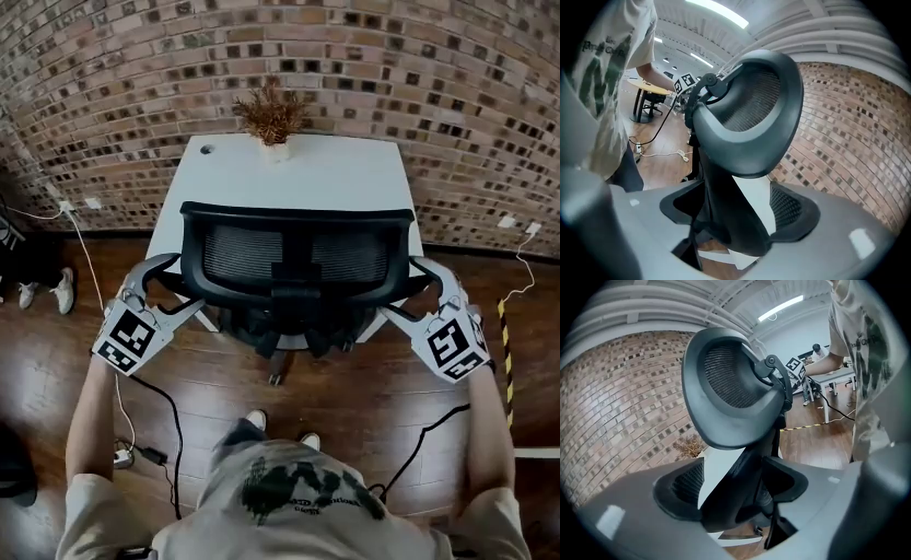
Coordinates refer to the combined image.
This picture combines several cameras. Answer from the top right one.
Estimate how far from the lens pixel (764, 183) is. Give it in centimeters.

61.6 cm

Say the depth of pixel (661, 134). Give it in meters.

1.330 m

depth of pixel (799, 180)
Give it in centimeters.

50.9 cm

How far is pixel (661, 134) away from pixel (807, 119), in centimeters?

226.1 cm

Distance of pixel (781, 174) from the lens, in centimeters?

64.1 cm

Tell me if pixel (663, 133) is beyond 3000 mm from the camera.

no

